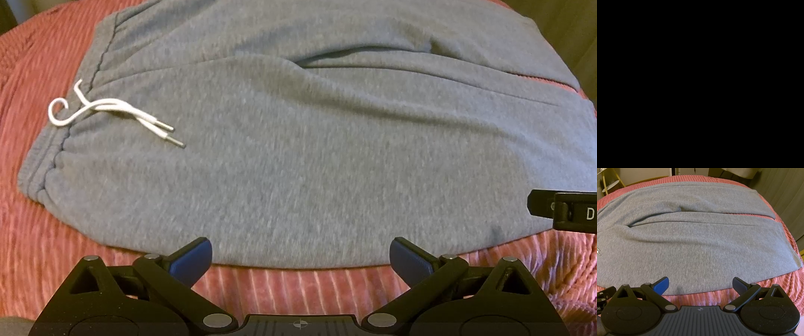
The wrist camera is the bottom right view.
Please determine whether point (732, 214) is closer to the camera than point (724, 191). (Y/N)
Y
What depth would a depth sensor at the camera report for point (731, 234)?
About 30.3 centimeters
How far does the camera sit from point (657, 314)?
About 4.7 centimeters
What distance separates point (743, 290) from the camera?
About 9.6 centimeters
